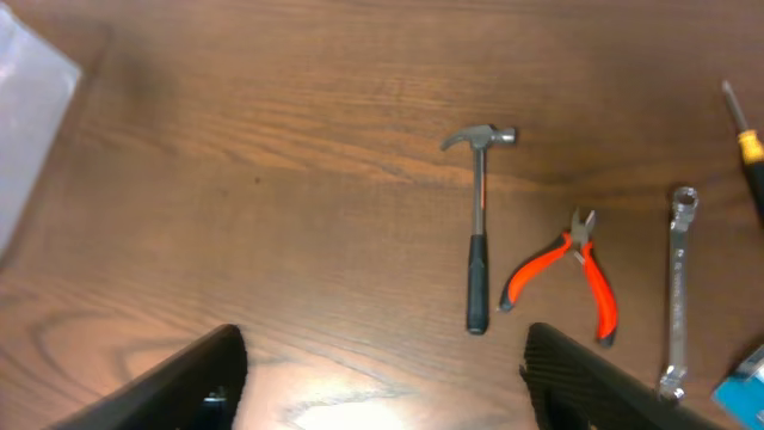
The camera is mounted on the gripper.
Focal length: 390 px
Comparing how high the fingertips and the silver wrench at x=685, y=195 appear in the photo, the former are lower.
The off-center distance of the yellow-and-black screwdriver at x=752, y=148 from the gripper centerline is 29.4cm right.
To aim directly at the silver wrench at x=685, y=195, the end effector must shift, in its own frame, down.
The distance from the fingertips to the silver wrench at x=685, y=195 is 33.5cm.
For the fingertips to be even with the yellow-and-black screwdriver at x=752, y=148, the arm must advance 22.7cm.
